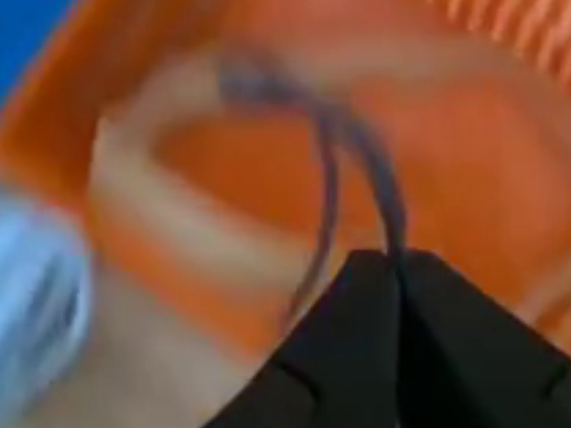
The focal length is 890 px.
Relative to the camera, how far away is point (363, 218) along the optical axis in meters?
0.253

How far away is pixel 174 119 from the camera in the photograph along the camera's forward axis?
0.842ft

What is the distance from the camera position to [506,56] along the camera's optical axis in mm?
243

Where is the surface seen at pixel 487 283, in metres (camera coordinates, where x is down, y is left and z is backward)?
(0.019, -0.056, -0.248)

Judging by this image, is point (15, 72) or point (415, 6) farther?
point (415, 6)

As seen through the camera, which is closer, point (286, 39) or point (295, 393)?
point (295, 393)

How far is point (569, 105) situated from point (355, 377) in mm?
187

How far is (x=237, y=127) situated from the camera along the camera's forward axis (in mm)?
257

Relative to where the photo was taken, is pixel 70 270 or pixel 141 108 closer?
pixel 70 270

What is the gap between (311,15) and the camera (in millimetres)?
253

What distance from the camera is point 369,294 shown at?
90 millimetres

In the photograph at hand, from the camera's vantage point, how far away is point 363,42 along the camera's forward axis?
0.251 m

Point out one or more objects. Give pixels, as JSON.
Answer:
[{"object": "tan band", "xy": [528, 187]}, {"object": "thin greyish rubber band", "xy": [377, 171]}]

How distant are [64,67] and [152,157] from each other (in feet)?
0.164

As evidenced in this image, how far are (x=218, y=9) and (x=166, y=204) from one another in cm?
6.5

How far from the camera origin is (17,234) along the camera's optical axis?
195mm

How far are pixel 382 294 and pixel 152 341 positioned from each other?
0.603 ft

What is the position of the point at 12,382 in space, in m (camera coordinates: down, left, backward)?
(0.038, 0.062, -0.208)
